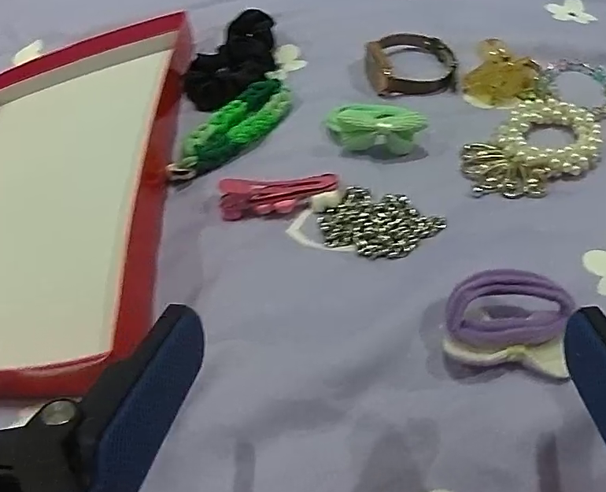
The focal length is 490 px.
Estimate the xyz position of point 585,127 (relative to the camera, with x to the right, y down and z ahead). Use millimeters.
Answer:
(158, -64, 234)

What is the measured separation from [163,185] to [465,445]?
192mm

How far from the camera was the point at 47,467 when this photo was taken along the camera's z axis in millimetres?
66

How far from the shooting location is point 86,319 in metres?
0.21

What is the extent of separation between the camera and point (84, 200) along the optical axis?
0.27 metres

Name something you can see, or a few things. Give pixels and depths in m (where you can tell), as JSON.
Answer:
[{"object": "green bow", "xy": [377, 127], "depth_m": 0.243}, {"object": "empty red tray", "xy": [147, 165], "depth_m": 0.231}, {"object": "pearl bracelet", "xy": [545, 146]}, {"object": "black scrunchie", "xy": [234, 59], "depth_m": 0.314}, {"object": "green chain", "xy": [238, 130]}, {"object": "watch", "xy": [411, 64], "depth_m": 0.304}]

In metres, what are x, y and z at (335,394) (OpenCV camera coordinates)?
(0.010, 0.053, 0.166)

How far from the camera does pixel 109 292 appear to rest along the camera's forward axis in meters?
0.22

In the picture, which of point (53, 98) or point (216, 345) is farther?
point (53, 98)

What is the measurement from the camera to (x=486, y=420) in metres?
0.15

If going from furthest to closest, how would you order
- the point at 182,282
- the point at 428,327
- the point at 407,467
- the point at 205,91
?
1. the point at 205,91
2. the point at 182,282
3. the point at 428,327
4. the point at 407,467

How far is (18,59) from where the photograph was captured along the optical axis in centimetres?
41.1

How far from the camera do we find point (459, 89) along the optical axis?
285 millimetres

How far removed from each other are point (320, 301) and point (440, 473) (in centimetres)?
8.5

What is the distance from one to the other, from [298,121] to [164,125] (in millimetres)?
79

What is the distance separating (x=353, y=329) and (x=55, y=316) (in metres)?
0.14

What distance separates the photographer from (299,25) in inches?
13.60

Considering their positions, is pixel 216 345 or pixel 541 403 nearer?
pixel 541 403
